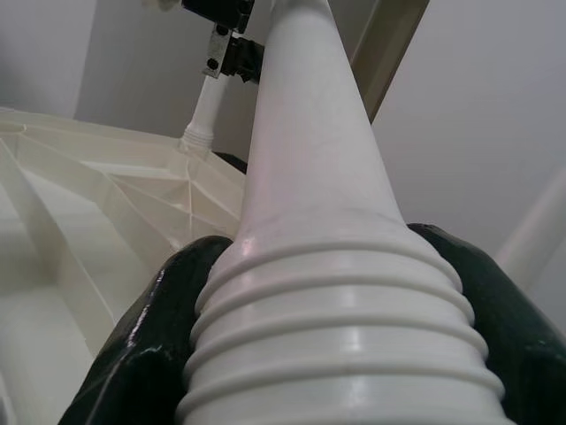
Seen from the camera, the shared leg @ 309,177 lies at a depth of 7.0 cm.
The distance from the camera to point 177,274 is 6.9 cm.
The 3D distance between point 505,378 and the shared leg @ 309,177 comes to 4.9 cm.
Point 505,405 lies at a distance from point 335,44 of about 11.1 cm.
Seen from the camera, point 505,378 lies at a depth of 6.1 cm.
A string stretched from point 177,274 to point 319,127 would measure 4.4 cm.
Point 319,127 has a depth from the camera of 8.1 cm.
Measured in 3D, the distance from point 461,307 to point 99,210 is 35.0 cm.
